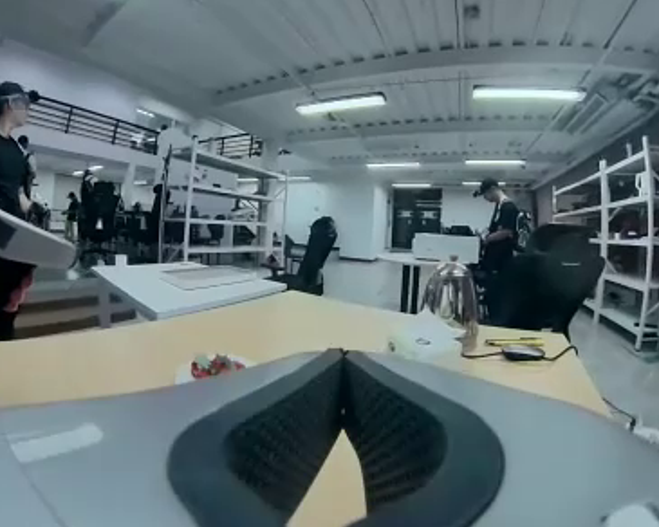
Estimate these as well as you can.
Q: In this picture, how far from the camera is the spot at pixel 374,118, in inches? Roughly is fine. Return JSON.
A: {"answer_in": 155}
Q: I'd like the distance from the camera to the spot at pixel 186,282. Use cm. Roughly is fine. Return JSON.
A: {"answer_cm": 102}
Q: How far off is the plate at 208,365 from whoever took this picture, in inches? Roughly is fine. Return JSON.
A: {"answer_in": 18}
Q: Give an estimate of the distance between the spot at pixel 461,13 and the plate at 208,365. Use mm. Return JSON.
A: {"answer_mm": 2758}
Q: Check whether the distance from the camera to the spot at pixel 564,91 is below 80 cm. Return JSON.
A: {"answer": false}
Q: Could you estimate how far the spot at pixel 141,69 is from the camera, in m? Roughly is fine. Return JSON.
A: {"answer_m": 2.37}
